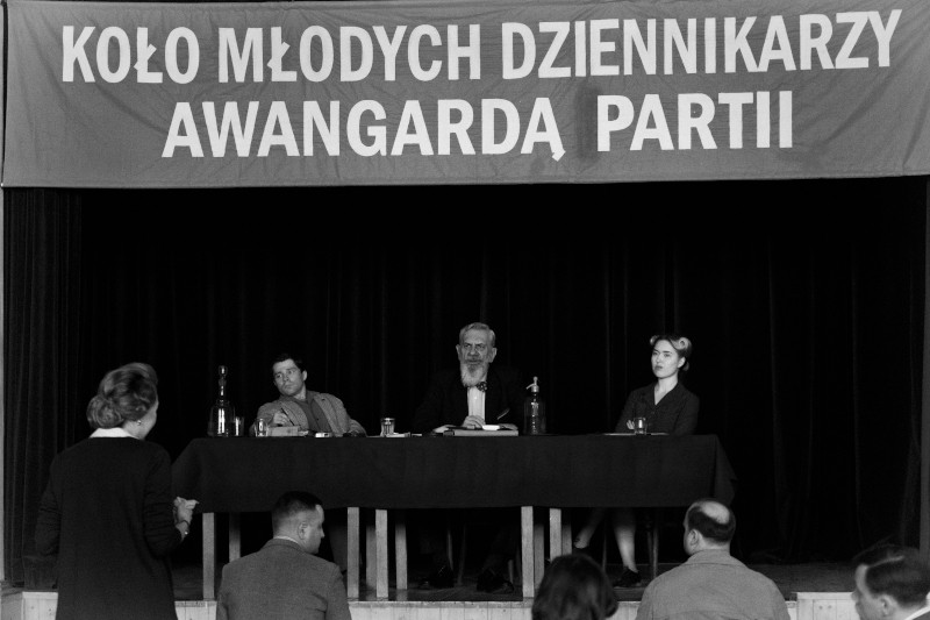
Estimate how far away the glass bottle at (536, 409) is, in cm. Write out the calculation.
Endpoints: (535, 376), (535, 435)
True size: about 28.4 cm
Apparent size = 435 - 376 = 59 px
Focal length: about 2660 px
Distance from the camera = focal length * true size / apparent size = 2660 * 28.4 / 59 = 1280.4 cm
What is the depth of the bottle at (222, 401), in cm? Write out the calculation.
Endpoints: (226, 366), (218, 437)
True size: about 34.0 cm
Apparent size = sqrt((226 - 218)^2 + (437 - 366)^2) = 71 px
Distance from the camera = focal length * true size / apparent size = 2660 * 34.0 / 71 = 1273.8 cm
